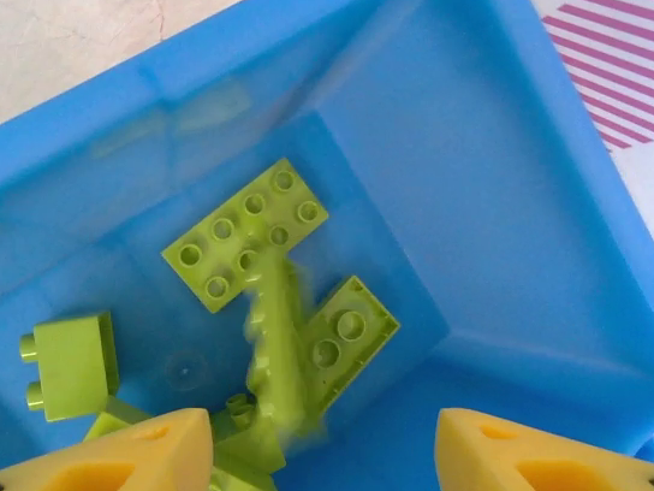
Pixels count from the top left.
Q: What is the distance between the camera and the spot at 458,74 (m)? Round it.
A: 0.13 meters from the camera.
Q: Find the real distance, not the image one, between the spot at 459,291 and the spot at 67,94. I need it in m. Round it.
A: 0.16 meters or so.
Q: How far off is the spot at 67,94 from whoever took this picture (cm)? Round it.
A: It's 8 centimeters away.
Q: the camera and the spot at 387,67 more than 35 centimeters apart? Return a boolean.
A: false
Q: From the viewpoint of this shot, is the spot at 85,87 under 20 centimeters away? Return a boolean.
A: true
